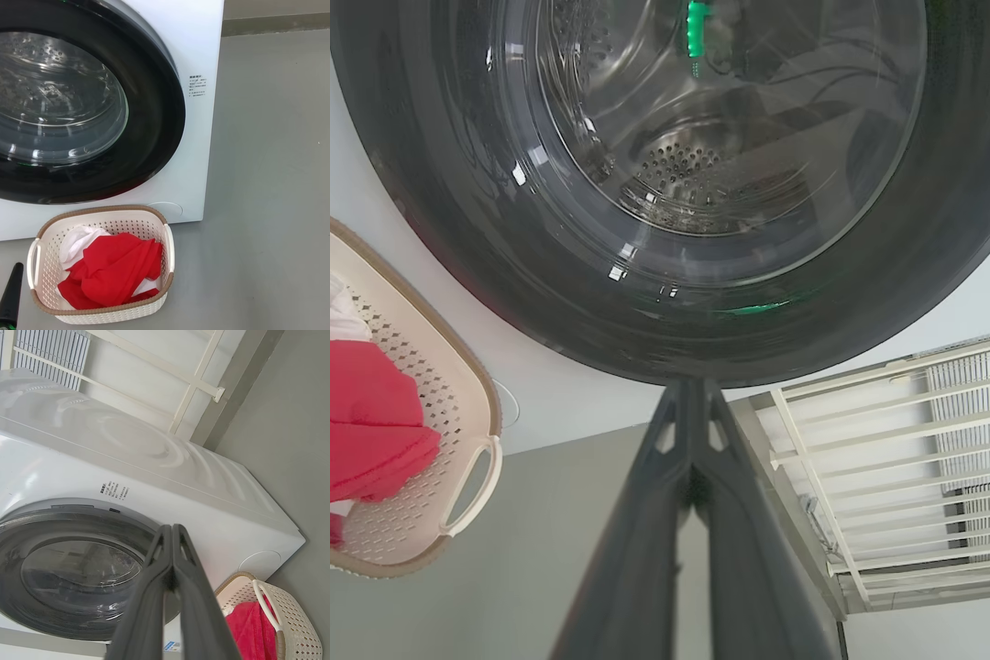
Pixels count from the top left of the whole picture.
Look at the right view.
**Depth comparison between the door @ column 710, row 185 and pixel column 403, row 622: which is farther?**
pixel column 403, row 622

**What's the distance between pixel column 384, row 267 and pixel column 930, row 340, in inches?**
21.1

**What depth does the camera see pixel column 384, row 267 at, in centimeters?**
43.7

